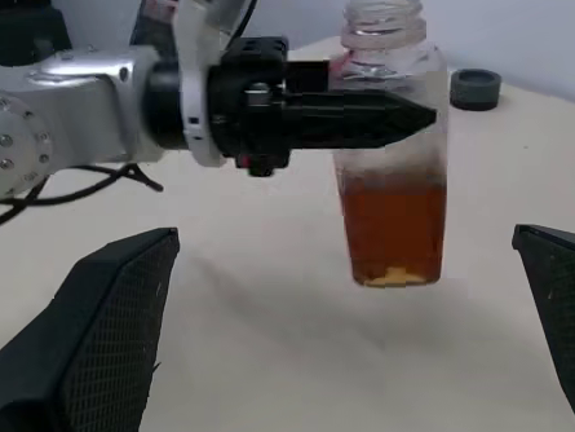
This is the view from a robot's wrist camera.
Prompt: Along the viewing direction, how far away is the spot at pixel (529, 245)? Report lengths in cm.
Response: Approximately 10.0 centimeters.

Prompt: What's the 3D distance the spot at pixel (359, 336) to the spot at pixel (544, 317)? Report lengths in cm.
Response: Approximately 27.3 centimeters.

Prompt: By how much does the camera's distance to the spot at pixel (427, 314) exceed its distance to the spot at pixel (536, 300)? Report lengths in cm.
Response: Approximately 27.2 centimeters.

Prompt: Would you say the spot at pixel (544, 317) lies more than 4 centimeters from where the camera is?
Response: Yes.

Prompt: The spot at pixel (271, 361) is how far from the camera? Report lengths in cm.
Response: Approximately 34.9 centimeters.

